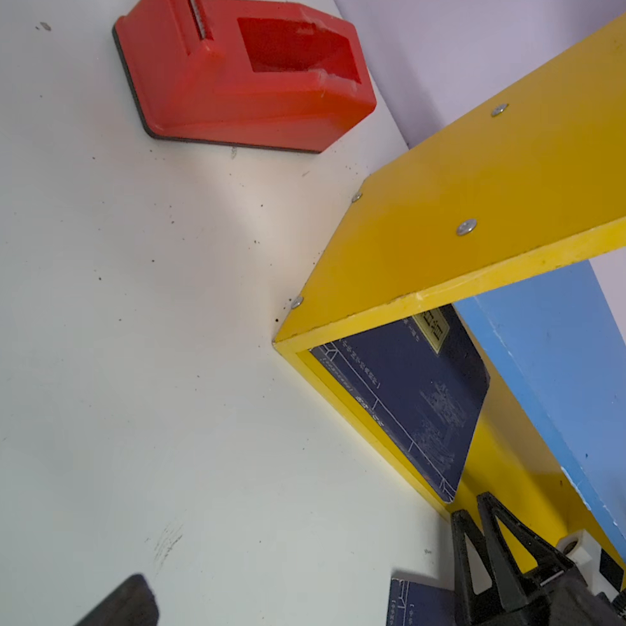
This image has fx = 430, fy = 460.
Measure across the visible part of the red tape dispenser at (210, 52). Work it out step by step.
Physical size ≈ 16.0 cm
Edge pixels: (116, 44), (366, 67)
Apparent size = √((366 − 116)² + (67 − 44)²) = 251 px
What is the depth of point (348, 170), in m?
0.394
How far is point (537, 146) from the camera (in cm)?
23.1
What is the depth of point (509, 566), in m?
0.331
